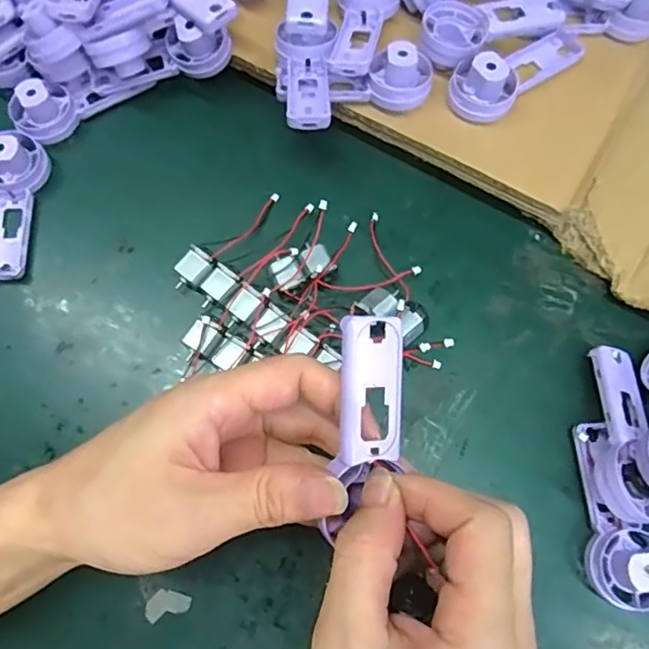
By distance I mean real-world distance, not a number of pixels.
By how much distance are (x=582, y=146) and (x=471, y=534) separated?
256 millimetres

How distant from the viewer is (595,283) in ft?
1.138

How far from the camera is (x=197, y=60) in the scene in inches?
13.84

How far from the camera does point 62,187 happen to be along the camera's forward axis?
35.9 centimetres

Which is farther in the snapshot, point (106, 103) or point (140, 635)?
point (106, 103)

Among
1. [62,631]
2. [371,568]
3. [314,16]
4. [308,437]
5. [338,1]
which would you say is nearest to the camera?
[371,568]

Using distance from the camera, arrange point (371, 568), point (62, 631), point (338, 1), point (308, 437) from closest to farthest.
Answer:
point (371, 568) → point (308, 437) → point (62, 631) → point (338, 1)

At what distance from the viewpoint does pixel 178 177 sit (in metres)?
0.360

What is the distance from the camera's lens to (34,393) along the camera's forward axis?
323 millimetres

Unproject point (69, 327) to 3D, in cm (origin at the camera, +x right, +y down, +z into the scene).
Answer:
(-15.1, 0.2, 33.1)

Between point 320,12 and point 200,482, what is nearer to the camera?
point 200,482

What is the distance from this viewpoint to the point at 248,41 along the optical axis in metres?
0.365

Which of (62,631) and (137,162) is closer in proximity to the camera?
(62,631)

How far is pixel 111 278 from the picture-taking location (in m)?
0.341

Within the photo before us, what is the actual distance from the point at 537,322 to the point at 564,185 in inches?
3.26

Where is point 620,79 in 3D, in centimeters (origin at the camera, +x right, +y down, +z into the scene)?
(18.8, -15.6, 35.6)

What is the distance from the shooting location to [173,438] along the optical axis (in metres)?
0.205

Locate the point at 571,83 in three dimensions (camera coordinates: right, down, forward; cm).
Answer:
(15.4, -15.1, 35.0)

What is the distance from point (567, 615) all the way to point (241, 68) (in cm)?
37.2

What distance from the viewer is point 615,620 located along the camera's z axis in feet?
0.944

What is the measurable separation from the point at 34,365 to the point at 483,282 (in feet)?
0.895

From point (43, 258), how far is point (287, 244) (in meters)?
0.152

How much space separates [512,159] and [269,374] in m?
0.215
